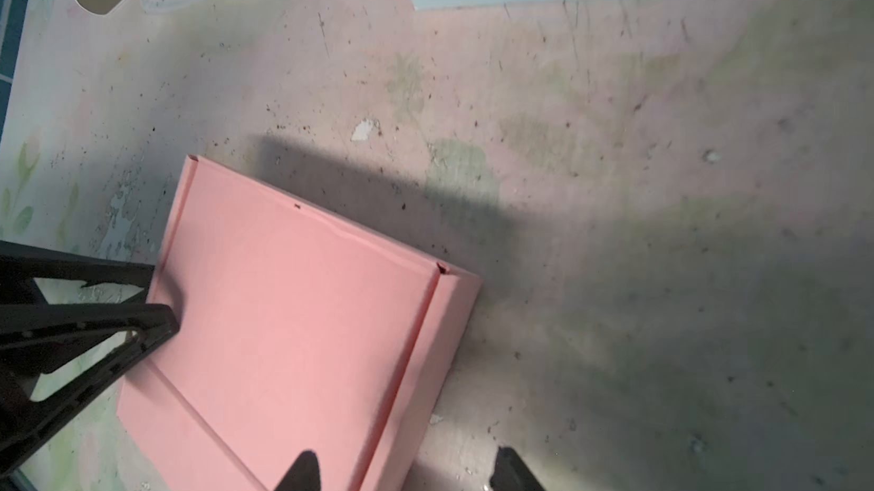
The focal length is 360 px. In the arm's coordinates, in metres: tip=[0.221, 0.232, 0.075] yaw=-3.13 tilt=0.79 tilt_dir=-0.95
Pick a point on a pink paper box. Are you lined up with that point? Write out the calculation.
Pink paper box: at (306, 358)
Spot straight below the gripper: (473, 415)
Gap right in the picture ≈ -0.049 m
Gap up in the picture ≈ 0.024 m
Picture right, in the arm's axes = (cos(yaw), sin(yaw)) = (cos(-3.13), sin(-3.13)) = (-1.000, -0.012)
Picture up, in the arm's axes = (-sin(yaw), cos(yaw)) = (0.012, -1.000)
Move = gap right × picture right + gap up × picture up = -0.049 × (-1.000, -0.012) + 0.024 × (0.012, -1.000) = (0.049, -0.023) m
Goal = tip + move = (0.221, 0.232) + (0.049, -0.023) = (0.270, 0.209) m
Length of the move = √(0.049² + (-0.023)²) = 0.054 m
Lined up (within 0.02 m)? 0.054 ≥ 0.02, so no
